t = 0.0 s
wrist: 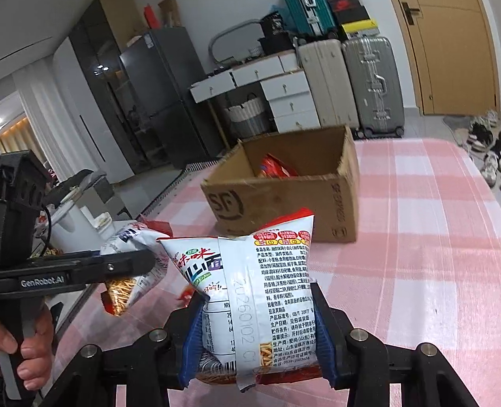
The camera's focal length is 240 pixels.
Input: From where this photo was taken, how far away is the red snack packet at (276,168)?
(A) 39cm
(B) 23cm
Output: (A)
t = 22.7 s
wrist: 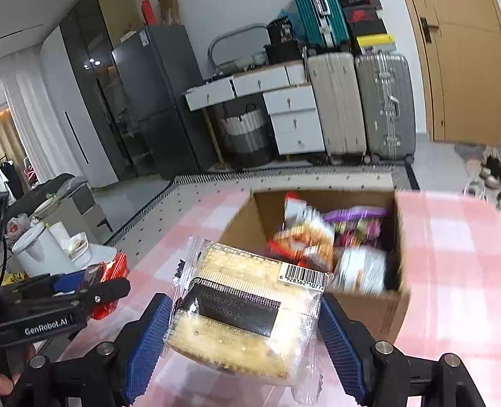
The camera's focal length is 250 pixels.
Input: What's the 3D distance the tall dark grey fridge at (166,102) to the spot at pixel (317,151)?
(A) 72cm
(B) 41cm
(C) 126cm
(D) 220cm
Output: (C)
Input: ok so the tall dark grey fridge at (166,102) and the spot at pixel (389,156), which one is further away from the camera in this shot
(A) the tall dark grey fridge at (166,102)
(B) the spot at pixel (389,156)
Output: (A)
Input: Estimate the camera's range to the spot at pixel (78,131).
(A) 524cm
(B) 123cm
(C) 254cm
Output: (C)
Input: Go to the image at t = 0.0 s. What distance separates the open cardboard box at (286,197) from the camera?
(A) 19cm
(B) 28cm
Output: (B)
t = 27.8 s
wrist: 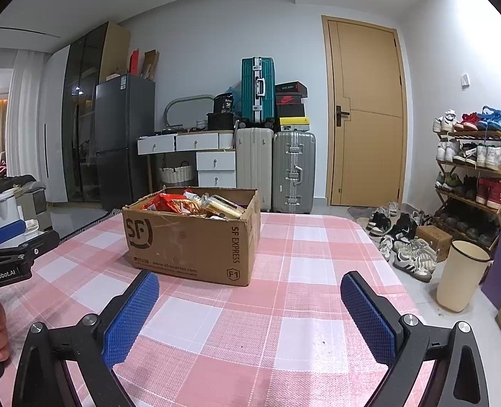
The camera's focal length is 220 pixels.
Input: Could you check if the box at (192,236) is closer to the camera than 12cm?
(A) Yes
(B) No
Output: (B)
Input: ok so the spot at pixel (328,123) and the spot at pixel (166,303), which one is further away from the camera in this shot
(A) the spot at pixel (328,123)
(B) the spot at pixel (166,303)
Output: (A)
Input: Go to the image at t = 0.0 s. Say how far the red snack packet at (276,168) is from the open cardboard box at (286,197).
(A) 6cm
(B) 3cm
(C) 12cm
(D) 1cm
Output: (C)
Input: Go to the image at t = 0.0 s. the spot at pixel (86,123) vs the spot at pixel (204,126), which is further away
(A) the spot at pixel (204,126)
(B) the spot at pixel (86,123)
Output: (B)
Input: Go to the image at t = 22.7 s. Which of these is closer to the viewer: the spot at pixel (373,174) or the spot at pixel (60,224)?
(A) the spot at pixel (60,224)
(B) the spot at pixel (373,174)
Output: (A)
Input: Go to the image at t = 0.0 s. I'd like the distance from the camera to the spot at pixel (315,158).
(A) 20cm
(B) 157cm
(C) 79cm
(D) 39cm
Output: (D)
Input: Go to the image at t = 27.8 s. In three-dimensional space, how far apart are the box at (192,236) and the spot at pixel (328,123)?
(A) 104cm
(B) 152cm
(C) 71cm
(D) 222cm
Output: (D)
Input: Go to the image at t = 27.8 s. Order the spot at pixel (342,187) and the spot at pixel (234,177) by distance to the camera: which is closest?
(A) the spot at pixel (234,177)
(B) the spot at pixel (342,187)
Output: (A)
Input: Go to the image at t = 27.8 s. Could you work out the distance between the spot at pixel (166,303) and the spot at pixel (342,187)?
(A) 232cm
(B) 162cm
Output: (A)
